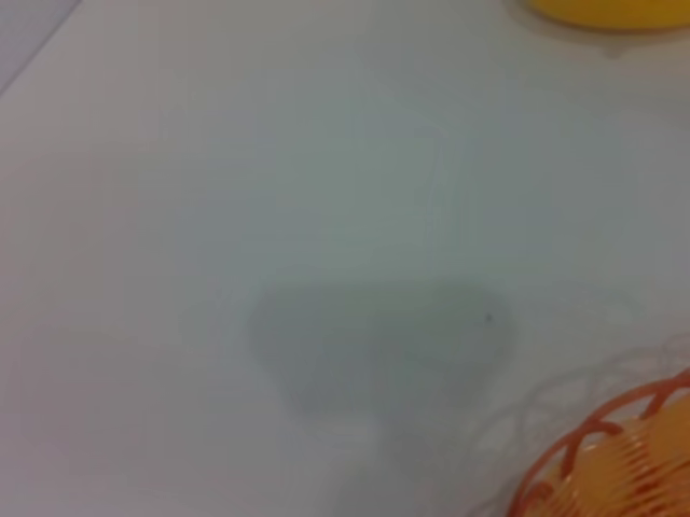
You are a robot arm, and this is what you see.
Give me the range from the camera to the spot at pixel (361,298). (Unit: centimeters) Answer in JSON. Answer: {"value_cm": 28}
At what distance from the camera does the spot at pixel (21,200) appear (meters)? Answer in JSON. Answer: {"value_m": 0.34}
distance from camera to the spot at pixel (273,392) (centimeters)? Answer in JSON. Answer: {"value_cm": 27}
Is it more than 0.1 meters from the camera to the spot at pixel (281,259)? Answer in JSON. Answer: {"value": true}
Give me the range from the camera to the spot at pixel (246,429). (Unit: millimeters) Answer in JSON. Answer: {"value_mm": 262}
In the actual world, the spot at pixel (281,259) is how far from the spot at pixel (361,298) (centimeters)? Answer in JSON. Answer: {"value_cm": 4}
